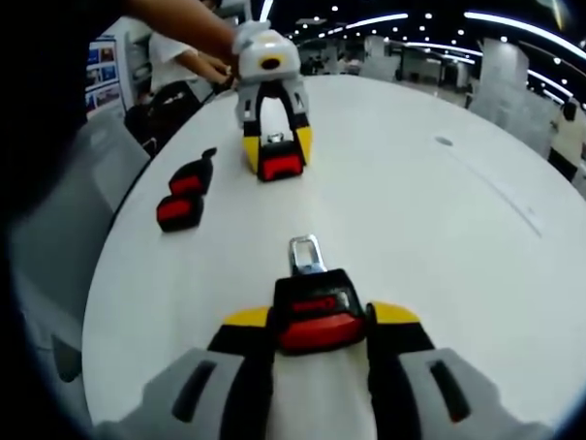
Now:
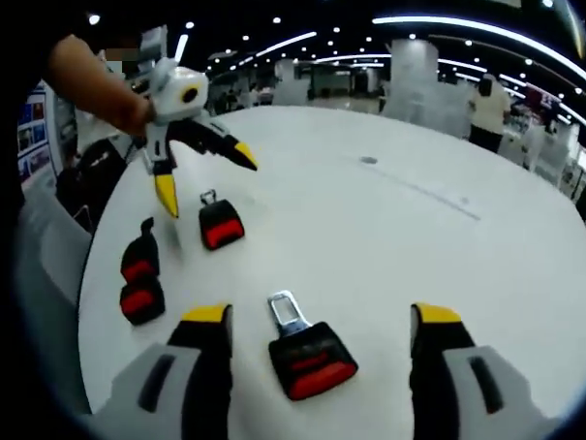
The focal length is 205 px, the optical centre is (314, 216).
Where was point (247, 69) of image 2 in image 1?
[336, 39]
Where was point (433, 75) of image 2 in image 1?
[522, 84]
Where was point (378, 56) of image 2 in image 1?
[469, 52]
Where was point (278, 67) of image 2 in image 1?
[368, 42]
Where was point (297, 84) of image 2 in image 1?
[386, 62]
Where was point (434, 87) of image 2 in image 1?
[521, 97]
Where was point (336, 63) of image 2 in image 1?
[427, 50]
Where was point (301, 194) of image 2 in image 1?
[369, 153]
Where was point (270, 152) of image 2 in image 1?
[348, 113]
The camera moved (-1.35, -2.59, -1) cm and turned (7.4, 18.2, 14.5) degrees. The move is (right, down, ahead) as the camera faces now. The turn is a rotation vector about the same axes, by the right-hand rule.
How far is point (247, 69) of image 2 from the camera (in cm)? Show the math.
Match in image 1: (336, 39)
Lens distortion: too large to triangulate
Depth by eye ~ 484.7 cm
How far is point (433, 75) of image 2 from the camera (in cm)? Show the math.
Match in image 1: (522, 84)
Lens distortion: too large to triangulate
Depth by eye ~ 368.0 cm
